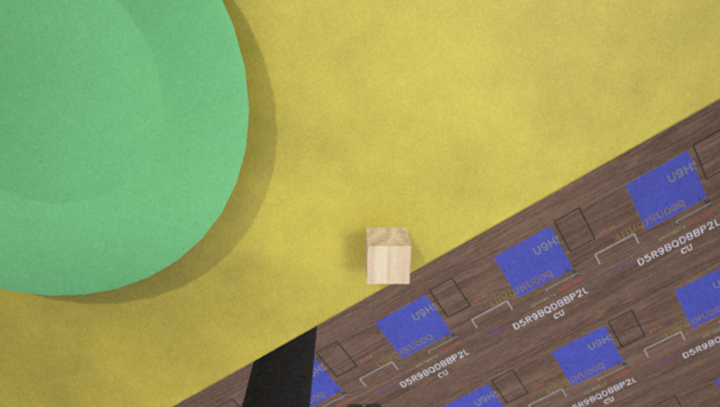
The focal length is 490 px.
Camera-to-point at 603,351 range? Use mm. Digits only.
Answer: 1310
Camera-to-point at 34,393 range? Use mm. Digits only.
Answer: 313
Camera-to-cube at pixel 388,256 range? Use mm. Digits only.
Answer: 257
